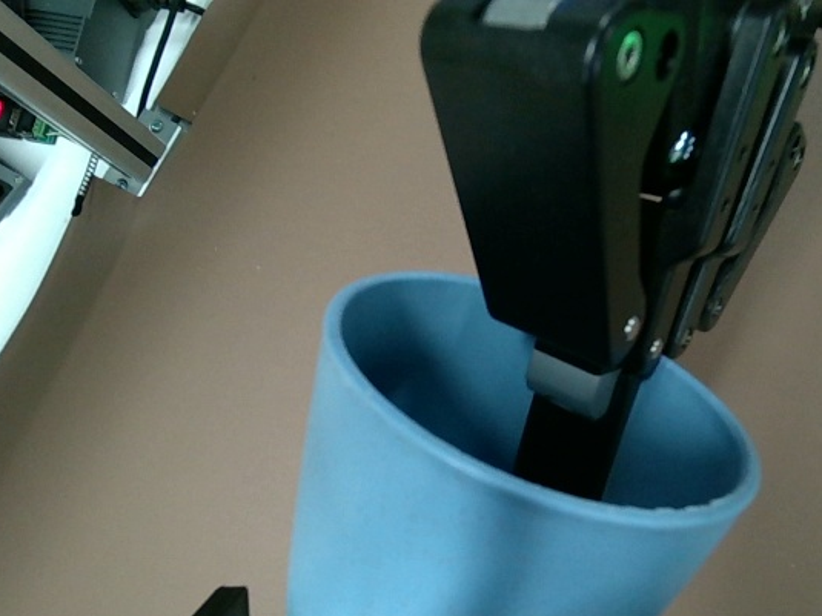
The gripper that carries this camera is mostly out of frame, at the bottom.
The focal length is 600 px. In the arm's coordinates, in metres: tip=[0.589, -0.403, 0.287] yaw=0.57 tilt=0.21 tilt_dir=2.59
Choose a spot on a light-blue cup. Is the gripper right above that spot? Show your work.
Light-blue cup: pixel (467, 598)
Going straight down, the gripper lands at: (426, 600)
Error right in the image ~ 0.016 m
Error up in the image ~ 0.014 m
Image right, in the arm's axes = (cos(yaw), sin(yaw)) = (cos(0.57), sin(0.57)) = (0.842, 0.540)
Image up, in the arm's axes = (-sin(yaw), cos(yaw)) = (-0.540, 0.842)
Move = error right * image right + error up * image up = 0.016 * (0.842, 0.540) + 0.014 * (-0.540, 0.842) = (0.006, 0.020) m
Target = tip + move = (0.589, -0.403) + (0.006, 0.020) = (0.595, -0.383) m
Length of the move = sqrt(0.006**2 + 0.020**2) = 0.021 m
Lined up (within 0.02 m)? 0.021 >= 0.02, so no
